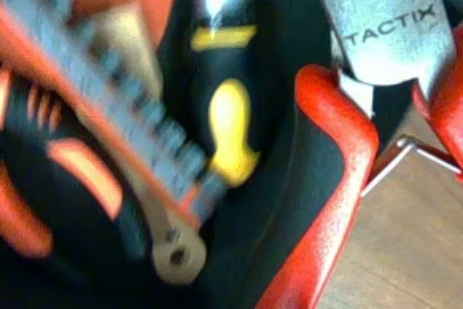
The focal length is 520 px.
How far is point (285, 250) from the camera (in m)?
0.08
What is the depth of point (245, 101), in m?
0.21
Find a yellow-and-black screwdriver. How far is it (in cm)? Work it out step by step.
Location: (234, 115)
Opposite edges: (192, 41), (256, 29)
Span in the image = sqrt((256 - 192)**2 + (41 - 29)**2) = 65 px
Real span ~ 2.7 cm
Depth = focal length * real span / span in the image = 520 * 2.7 / 65 = 21.6 cm
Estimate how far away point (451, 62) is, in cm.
7.2
